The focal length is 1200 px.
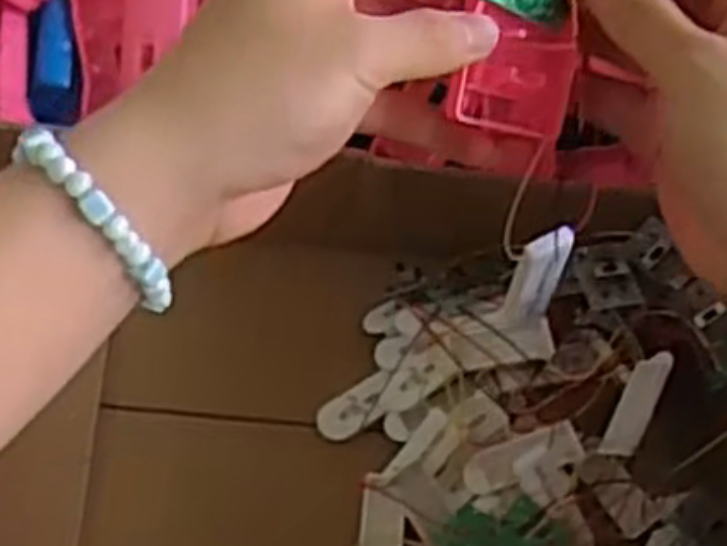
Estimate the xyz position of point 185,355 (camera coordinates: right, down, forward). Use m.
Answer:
(-0.092, 0.042, 0.620)

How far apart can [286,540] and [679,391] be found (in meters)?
0.21

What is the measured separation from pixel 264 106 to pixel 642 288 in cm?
31.7

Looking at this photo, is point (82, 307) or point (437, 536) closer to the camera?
point (82, 307)

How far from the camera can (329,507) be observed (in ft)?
1.90

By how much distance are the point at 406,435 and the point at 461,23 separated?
0.27 meters

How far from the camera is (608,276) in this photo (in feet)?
1.94

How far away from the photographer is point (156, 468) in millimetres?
584

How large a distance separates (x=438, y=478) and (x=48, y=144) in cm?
31.8

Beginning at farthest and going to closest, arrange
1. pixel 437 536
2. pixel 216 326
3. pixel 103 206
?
pixel 216 326 → pixel 437 536 → pixel 103 206

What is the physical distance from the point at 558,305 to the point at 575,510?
10.6cm

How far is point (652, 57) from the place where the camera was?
1.199ft

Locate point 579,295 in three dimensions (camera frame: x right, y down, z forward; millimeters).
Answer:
(108, 11, 599)

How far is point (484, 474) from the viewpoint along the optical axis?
1.911 ft

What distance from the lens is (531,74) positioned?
39.5 centimetres

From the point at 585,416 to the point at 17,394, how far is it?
1.100ft

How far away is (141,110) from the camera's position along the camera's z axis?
32.7 centimetres

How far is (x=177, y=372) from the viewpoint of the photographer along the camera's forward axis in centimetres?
61.4

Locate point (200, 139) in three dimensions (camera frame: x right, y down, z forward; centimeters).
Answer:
(-4.4, -3.6, 32.7)

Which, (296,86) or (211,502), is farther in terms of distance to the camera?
(211,502)

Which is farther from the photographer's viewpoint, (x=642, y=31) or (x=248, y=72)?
(x=642, y=31)

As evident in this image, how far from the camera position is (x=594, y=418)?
0.59 meters

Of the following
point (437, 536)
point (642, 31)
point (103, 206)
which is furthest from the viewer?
point (437, 536)
